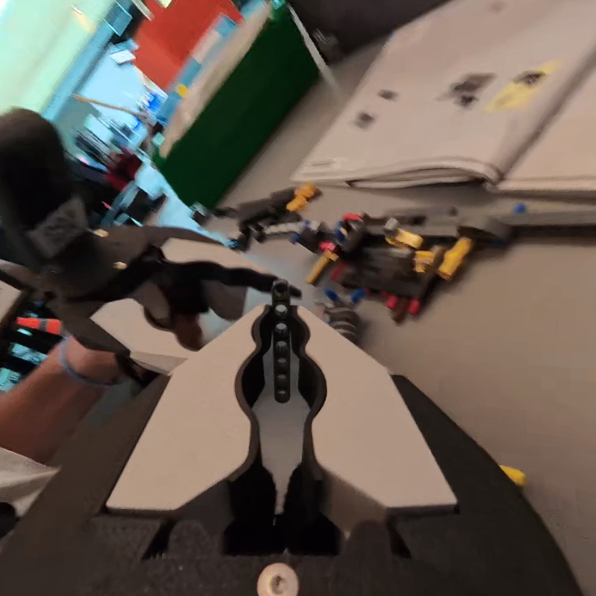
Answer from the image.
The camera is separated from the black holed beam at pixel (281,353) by 14.7 cm.
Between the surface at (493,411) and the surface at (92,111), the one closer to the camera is the surface at (493,411).
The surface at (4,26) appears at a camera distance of 499.8 cm.
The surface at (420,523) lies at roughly 5.7 cm from the camera.
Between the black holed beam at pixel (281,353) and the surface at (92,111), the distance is 644.5 cm.
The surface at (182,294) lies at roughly 24.8 cm from the camera.
